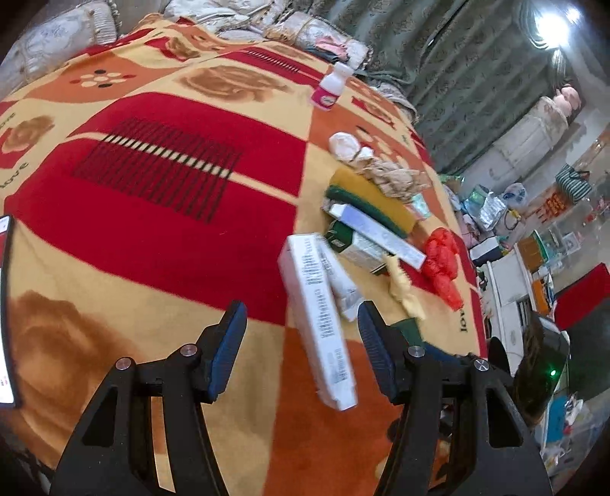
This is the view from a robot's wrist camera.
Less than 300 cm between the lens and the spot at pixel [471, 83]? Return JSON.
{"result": true}
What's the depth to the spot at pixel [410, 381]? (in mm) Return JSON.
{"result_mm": 65}
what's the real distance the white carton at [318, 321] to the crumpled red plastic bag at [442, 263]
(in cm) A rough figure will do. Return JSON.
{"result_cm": 22}
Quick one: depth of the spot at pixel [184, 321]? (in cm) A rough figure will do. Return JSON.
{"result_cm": 14}
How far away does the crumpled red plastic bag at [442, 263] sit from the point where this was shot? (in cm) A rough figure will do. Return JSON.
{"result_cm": 27}
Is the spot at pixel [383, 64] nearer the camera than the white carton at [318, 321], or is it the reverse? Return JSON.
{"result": "white carton at [318, 321]"}
